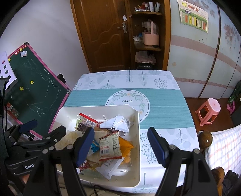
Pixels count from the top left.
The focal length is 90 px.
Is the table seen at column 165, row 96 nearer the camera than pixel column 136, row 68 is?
yes

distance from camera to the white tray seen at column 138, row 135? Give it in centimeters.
23.6 centimeters

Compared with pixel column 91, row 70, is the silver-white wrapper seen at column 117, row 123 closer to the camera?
yes

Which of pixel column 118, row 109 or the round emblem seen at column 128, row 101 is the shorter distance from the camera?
pixel column 118, row 109

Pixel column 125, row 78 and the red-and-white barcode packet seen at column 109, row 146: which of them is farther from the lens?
pixel column 125, row 78

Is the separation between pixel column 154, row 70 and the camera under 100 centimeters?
yes

